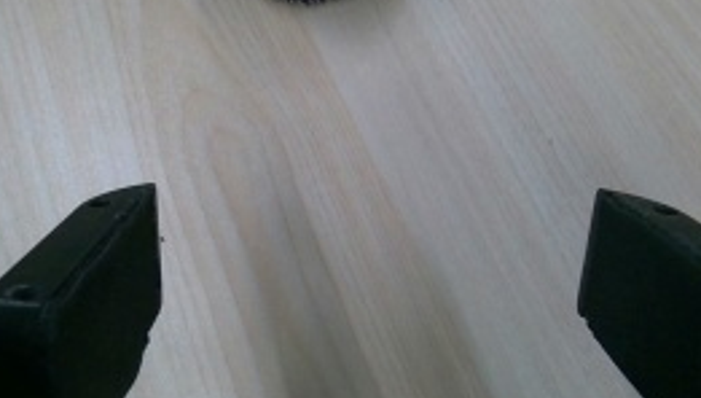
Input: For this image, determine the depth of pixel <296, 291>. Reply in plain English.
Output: The depth at pixel <296, 291> is 0.146 metres.
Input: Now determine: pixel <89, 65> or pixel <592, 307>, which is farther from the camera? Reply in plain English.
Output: Seen from the camera, of pixel <89, 65> and pixel <592, 307> the further one is pixel <89, 65>.
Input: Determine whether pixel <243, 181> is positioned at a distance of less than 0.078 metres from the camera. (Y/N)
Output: N
